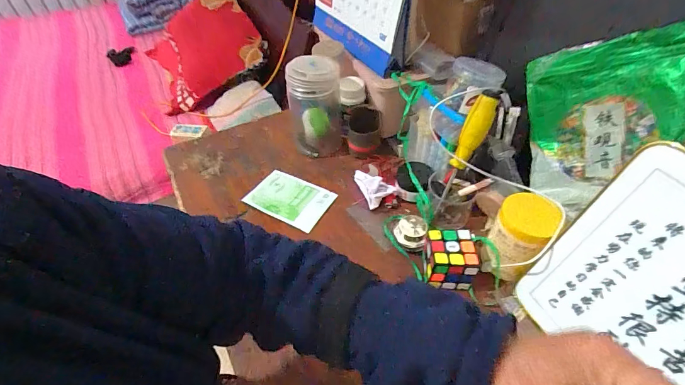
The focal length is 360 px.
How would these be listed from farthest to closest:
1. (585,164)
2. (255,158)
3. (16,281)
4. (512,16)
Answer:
(255,158)
(512,16)
(585,164)
(16,281)

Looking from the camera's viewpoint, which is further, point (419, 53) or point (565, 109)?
point (419, 53)

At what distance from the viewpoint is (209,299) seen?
0.816 ft

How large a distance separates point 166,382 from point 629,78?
1.765 feet

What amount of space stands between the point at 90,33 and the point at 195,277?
92.02 inches

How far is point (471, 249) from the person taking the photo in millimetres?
439

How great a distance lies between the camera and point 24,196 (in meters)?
0.20

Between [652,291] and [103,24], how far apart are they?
2.55 metres

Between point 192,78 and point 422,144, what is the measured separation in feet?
5.44

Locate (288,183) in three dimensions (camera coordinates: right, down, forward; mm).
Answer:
(-92, -16, 606)

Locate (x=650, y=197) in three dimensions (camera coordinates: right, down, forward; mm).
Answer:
(272, 5, 314)

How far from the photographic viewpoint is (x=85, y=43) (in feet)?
6.21

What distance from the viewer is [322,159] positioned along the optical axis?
647 millimetres

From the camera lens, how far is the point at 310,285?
0.836 feet

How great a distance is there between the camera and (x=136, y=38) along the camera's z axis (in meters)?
1.92

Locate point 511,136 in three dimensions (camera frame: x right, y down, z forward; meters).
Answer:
(0.246, -0.082, 0.516)

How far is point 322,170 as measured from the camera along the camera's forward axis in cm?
63.0

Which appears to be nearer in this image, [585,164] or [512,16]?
[585,164]

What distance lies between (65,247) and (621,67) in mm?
548

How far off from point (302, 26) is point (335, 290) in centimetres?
121.2

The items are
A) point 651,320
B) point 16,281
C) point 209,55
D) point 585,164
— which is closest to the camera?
point 16,281

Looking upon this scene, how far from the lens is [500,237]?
1.433ft

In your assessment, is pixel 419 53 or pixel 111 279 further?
pixel 419 53
